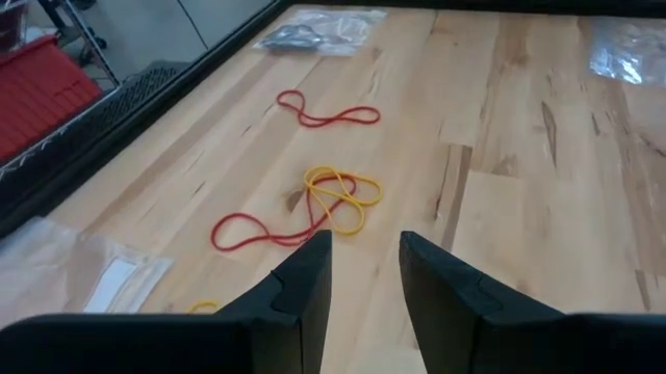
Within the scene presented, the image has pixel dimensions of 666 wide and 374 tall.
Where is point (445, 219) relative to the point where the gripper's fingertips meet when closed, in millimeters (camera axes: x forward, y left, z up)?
(159, -77, -4)

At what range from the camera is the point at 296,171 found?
1.062ft

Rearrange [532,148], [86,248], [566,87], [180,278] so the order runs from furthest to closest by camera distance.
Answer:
[566,87], [532,148], [86,248], [180,278]

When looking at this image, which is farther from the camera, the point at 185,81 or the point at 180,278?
the point at 185,81

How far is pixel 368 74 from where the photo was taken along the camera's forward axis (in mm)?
431

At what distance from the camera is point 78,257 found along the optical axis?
10.97 inches

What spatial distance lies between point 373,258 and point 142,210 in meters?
0.217

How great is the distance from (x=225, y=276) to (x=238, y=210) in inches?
2.55

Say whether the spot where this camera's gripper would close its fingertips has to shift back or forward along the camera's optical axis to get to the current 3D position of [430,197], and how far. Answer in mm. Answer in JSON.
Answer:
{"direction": "forward", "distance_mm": 176}

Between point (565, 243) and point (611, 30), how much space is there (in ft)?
1.215

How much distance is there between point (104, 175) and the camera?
35.0 cm

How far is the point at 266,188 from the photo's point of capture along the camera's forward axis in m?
0.312

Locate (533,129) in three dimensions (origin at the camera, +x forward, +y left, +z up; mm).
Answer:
(329, -194, 60)

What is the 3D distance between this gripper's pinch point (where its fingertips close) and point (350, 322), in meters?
0.131

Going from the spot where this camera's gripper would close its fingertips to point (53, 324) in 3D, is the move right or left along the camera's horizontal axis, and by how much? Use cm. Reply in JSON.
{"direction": "left", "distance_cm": 3.9}

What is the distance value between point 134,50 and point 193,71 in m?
2.647

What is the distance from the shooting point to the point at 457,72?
0.412 meters

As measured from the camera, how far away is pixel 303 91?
418mm

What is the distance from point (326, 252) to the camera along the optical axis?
0.088 metres

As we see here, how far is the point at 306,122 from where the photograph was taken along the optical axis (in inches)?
14.79

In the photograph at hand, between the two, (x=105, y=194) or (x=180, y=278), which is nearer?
(x=180, y=278)

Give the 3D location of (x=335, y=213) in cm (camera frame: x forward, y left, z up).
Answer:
(28.4, 0.0, -1.9)

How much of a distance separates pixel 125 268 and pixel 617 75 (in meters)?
0.530

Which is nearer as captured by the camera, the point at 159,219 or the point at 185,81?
the point at 159,219

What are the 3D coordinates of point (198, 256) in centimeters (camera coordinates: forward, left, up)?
(26.9, 11.0, -5.2)

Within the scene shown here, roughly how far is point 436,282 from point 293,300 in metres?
0.033

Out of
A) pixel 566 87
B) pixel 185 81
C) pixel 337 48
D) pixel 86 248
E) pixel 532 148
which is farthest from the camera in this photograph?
pixel 337 48
